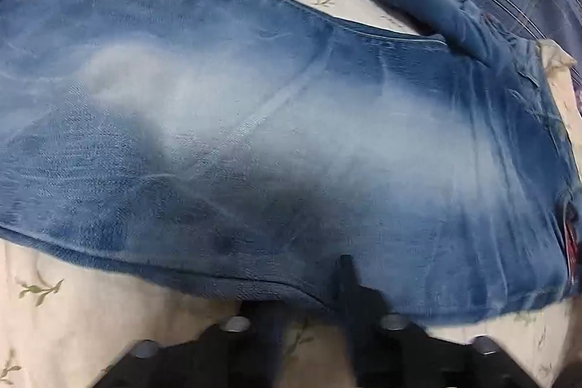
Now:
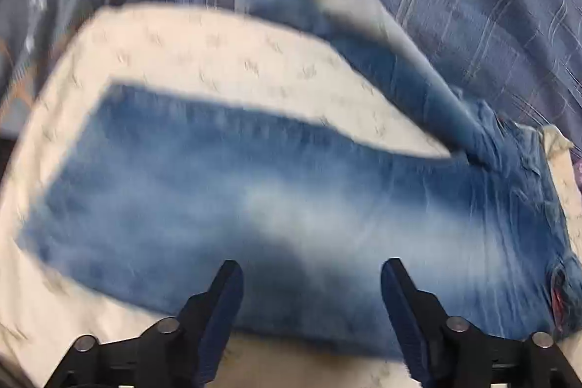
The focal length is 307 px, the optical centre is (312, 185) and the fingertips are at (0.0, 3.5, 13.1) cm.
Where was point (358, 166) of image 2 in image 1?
[274, 23]
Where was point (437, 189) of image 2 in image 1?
[401, 68]
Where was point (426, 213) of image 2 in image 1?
[383, 94]
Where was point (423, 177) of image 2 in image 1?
[381, 50]
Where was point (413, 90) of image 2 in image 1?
out of view
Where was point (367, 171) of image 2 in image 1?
[289, 31]
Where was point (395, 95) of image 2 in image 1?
out of view
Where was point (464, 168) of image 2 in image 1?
[441, 48]
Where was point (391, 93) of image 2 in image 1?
out of view
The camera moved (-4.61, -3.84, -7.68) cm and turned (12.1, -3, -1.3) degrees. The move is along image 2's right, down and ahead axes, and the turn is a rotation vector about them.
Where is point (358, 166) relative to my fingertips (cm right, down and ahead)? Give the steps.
In image 1: (274, 23)
Lens distortion: too large to triangulate
Depth by eye: about 24.6 cm
Right of the camera = (x - centre x) * depth / focal length = (358 - 312) * 24.6 / 307 = 3.7 cm
Down from the camera = (y - centre y) * depth / focal length = (166 - 185) * 24.6 / 307 = -1.5 cm
From the fingertips = (right, down, depth) - fingertips = (3.7, -1.5, 24.6) - (0.0, 3.5, 13.1) = (3.7, -5.0, 11.5) cm
Between the fingers? no
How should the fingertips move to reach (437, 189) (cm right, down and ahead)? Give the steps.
In image 1: (401, 68)
Lens distortion: too large to triangulate
Depth by eye: about 25.4 cm
Right of the camera: about 11.1 cm
Down from the camera: about 0.4 cm
From the fingertips = (right, down, depth) - fingertips = (11.1, 0.4, 25.4) - (0.0, 3.5, 13.1) = (11.1, -3.1, 12.3) cm
Between the fingers? no
